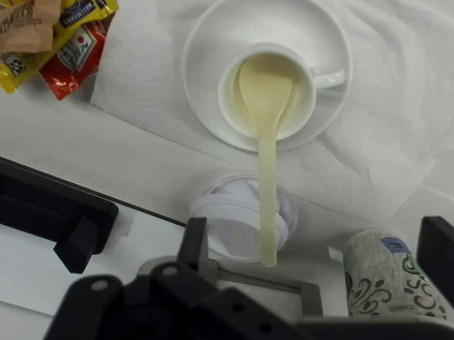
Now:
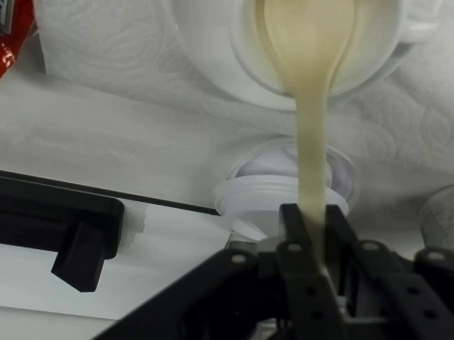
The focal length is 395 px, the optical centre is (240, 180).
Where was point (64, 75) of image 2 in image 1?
[102, 105]
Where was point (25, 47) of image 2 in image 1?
[86, 80]
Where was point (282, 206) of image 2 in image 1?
moved
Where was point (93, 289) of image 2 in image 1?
[81, 271]
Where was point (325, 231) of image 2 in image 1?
on the gripper
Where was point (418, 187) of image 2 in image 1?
[340, 226]
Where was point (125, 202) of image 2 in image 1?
[120, 207]
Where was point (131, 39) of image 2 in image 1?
[154, 88]
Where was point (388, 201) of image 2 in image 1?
[319, 235]
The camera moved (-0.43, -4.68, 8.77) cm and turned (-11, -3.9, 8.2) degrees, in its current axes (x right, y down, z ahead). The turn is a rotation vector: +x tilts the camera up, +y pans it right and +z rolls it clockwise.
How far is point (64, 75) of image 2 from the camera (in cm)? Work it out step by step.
Same point in image 1: (102, 105)
Lens distortion: small
Without the rotation = (102, 105) rotated by (11, 3.9, -8.2) degrees = (110, 45)
Shift in x = 110 - 64 = 46 px
Pixels from centre = 110 - 240 = -130 px
Depth = (focal length * move right - pixels from centre * move ahead) / shift = (395 * (-0.43) - (-130) * 8.77) / 46 = (-169.85 - (-1140.1)) / 46 = 970.25 / 46 = 21.1 cm
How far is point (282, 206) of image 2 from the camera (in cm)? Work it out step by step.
Same point in image 1: it moved, so can't triangulate
Estimated depth ≈ 16.4 cm
